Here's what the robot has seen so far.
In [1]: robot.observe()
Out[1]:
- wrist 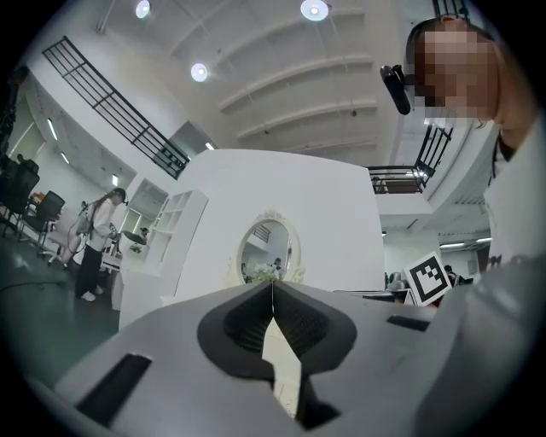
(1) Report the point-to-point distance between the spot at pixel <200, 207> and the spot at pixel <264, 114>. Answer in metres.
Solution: Going straight from the spot at pixel <200, 207> to the spot at pixel <264, 114> covers 4.54 m.
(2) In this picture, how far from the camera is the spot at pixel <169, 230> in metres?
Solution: The spot at pixel <169, 230> sits 1.43 m from the camera.
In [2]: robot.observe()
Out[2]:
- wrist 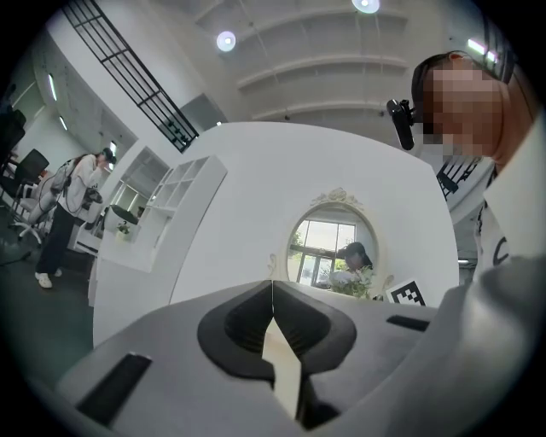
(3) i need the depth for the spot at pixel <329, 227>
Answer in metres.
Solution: The distance from the camera to the spot at pixel <329, 227> comes out to 0.69 m.
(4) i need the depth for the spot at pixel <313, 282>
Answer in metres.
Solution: The spot at pixel <313, 282> is at a depth of 0.59 m.
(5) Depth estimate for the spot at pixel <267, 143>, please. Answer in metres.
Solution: From where the picture was taken, the spot at pixel <267, 143> is about 1.33 m away.
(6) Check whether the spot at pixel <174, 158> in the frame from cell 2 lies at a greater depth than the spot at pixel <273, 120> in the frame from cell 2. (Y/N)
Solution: N
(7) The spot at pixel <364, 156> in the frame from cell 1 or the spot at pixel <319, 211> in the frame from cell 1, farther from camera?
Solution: When the spot at pixel <364, 156> in the frame from cell 1 and the spot at pixel <319, 211> in the frame from cell 1 are compared by camera distance, the farther is the spot at pixel <364, 156> in the frame from cell 1.
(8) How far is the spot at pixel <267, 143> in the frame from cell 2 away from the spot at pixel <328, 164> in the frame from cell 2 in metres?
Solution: The distance from the spot at pixel <267, 143> in the frame from cell 2 to the spot at pixel <328, 164> in the frame from cell 2 is 0.77 m.
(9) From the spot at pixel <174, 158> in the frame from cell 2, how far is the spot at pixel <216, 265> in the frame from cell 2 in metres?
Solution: Measured in 3D, the distance from the spot at pixel <174, 158> in the frame from cell 2 to the spot at pixel <216, 265> in the frame from cell 2 is 3.03 m.
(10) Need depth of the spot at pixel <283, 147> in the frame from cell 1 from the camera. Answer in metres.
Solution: The distance from the camera to the spot at pixel <283, 147> in the frame from cell 1 is 5.09 m.
